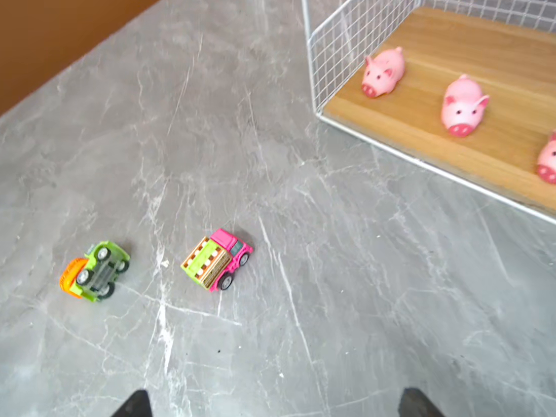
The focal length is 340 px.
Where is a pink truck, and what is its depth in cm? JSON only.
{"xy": [221, 253], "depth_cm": 25.8}
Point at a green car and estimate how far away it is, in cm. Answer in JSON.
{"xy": [89, 276], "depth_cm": 27.9}
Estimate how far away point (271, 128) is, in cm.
36.4
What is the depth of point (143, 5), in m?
0.629
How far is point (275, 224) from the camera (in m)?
0.300
